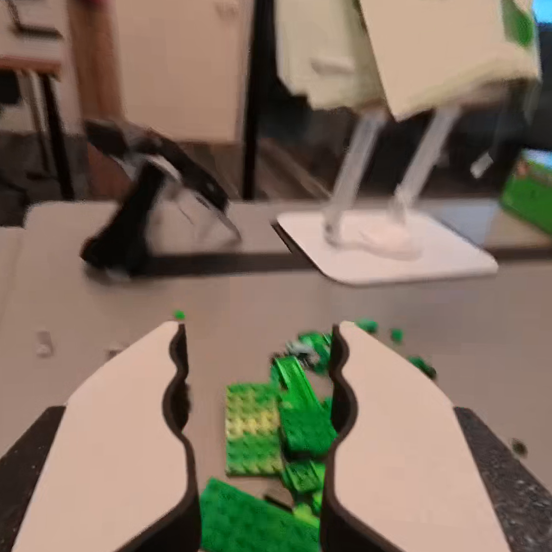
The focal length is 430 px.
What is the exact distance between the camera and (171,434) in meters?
0.079

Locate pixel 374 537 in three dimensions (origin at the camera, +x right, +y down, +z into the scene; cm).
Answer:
(1.5, 4.1, 6.0)

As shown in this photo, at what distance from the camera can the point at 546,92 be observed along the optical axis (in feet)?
12.173

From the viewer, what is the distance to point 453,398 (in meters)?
0.302

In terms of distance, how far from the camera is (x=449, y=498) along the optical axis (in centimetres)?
6.7

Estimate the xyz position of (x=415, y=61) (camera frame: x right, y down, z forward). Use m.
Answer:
(0.092, -0.135, 0.325)

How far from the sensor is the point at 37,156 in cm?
302.2

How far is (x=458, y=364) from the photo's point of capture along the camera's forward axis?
33.9cm

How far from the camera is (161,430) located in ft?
0.263

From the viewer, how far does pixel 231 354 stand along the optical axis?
0.313 m

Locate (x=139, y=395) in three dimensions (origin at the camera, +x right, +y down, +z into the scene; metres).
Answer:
(-0.030, 0.028, 0.090)

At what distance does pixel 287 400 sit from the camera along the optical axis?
0.264m
